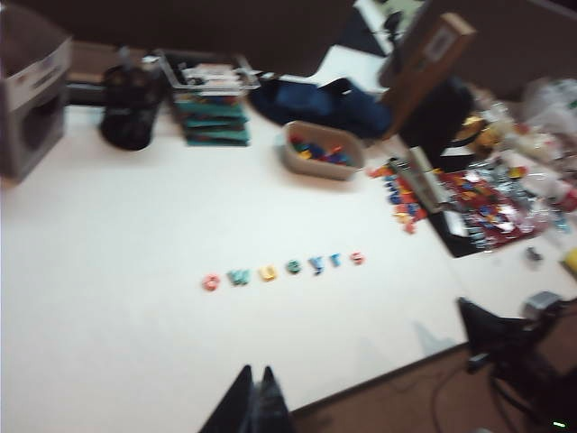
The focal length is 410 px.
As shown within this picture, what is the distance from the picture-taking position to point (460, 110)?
976mm

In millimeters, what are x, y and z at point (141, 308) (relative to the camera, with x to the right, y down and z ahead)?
(-200, 117, 533)

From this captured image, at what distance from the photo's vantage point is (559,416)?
0.495 m

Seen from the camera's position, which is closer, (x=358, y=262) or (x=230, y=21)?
(x=358, y=262)

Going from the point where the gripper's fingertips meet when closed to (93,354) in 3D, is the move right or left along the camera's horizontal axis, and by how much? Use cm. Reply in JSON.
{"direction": "left", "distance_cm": 22.6}

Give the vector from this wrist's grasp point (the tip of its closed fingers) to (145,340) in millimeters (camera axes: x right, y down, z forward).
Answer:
(-178, 115, 416)

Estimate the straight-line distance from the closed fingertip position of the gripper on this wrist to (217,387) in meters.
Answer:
0.461

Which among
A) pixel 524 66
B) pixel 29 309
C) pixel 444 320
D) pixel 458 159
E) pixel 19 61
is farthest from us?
pixel 524 66

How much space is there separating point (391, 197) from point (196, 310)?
516mm

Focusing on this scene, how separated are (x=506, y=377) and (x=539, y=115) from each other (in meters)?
1.092

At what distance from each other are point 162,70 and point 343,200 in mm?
412

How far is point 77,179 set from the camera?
60.9cm

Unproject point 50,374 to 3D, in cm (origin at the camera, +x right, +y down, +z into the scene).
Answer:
(-26.8, 17.2, 44.9)

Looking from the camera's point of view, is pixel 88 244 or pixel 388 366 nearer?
pixel 88 244

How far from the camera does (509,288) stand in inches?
34.69

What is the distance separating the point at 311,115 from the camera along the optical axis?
871 mm

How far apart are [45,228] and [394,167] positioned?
28.26 inches

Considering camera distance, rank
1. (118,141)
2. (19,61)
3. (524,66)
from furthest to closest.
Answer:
(524,66) → (118,141) → (19,61)

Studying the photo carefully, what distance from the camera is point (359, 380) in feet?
1.970

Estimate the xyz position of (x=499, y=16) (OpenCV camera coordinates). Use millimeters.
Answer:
(517, -511, 1044)

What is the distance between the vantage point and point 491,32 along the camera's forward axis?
3.552 feet

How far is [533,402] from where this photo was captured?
0.522 metres

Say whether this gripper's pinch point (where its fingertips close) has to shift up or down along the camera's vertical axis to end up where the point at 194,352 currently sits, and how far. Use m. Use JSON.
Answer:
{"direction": "down", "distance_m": 0.135}

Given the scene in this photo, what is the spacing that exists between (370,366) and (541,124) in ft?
3.678

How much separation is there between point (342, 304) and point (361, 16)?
3.852ft

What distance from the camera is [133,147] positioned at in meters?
0.683

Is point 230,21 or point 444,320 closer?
point 444,320
